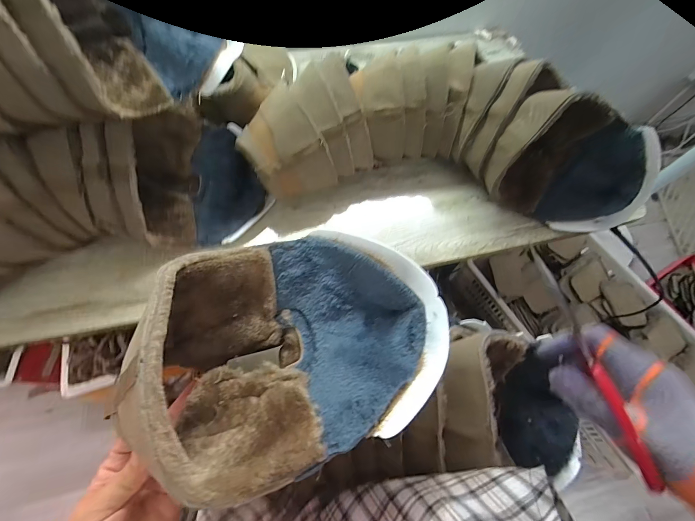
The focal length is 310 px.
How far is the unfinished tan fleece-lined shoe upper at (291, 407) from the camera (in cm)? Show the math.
Opposite edges: (119, 370), (444, 368)
Real span ≈ 26.4 cm
Span in pixels = √((444 − 119)² + (370 − 368)²) = 325 px
Depth = focal length × real span ÷ span in pixels = 310 × 26.4 ÷ 325 = 25.2 cm
